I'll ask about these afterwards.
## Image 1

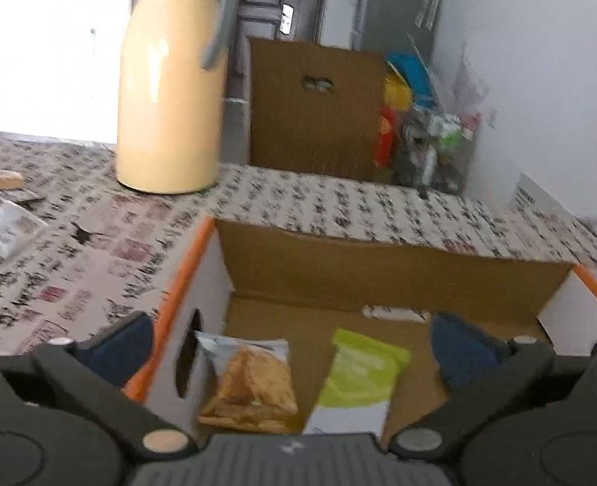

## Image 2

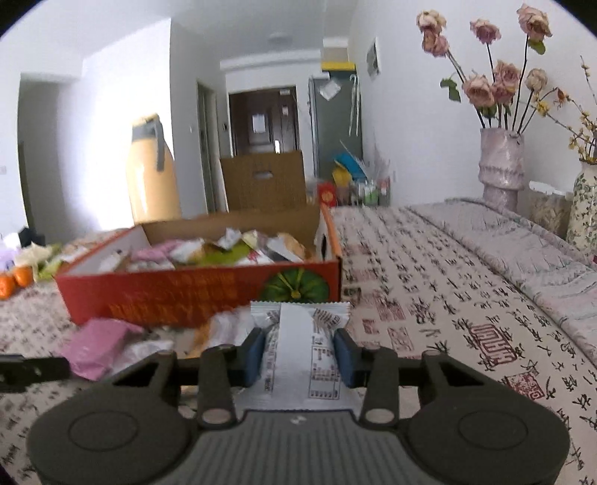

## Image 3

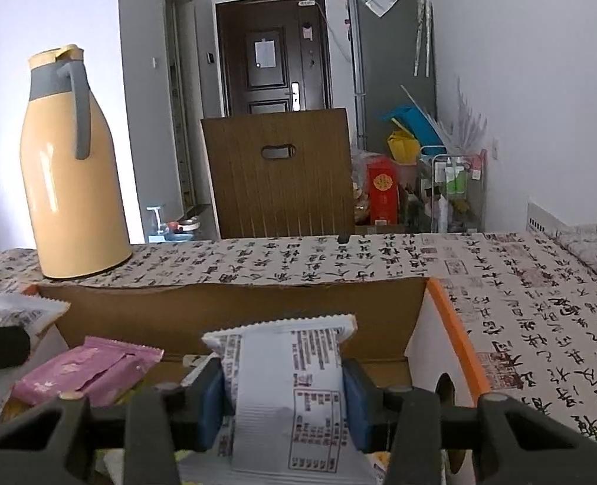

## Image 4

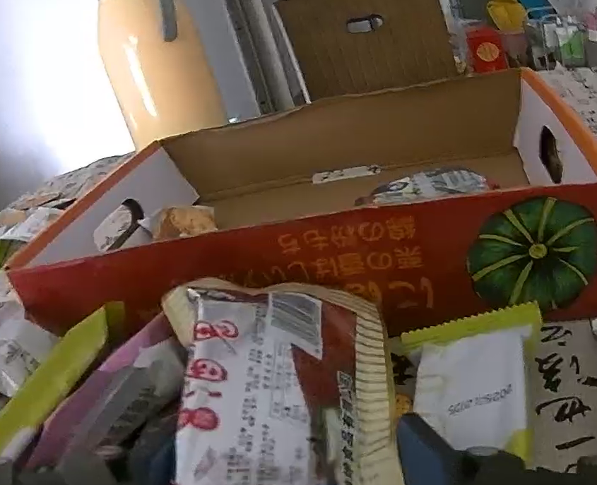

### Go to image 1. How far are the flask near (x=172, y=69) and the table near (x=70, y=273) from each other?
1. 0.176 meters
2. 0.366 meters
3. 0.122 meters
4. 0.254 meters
4

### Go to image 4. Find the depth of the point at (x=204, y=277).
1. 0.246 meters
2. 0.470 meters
1

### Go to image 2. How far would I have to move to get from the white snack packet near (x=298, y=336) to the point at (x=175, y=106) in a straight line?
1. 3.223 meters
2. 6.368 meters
1

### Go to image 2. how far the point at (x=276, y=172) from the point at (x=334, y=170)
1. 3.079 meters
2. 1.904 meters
2

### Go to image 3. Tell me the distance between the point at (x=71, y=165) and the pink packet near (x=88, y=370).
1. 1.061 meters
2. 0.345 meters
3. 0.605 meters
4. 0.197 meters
2

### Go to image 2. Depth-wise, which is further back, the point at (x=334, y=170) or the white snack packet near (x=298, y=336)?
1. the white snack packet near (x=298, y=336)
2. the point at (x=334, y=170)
2

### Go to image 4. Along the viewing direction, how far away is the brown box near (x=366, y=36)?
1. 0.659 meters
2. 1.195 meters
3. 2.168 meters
2

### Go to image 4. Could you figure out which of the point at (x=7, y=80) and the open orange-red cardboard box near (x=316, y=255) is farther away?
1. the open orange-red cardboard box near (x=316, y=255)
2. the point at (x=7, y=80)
2

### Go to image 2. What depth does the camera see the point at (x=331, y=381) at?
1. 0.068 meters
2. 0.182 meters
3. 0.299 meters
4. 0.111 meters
4

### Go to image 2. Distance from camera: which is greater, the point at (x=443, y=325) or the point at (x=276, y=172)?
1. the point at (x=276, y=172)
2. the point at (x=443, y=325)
1

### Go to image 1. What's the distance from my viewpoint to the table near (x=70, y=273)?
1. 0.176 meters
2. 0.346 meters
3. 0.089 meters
2

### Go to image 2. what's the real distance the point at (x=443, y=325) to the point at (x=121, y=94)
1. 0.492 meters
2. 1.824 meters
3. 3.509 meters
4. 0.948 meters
3

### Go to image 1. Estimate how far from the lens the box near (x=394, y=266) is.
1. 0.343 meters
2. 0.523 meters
1

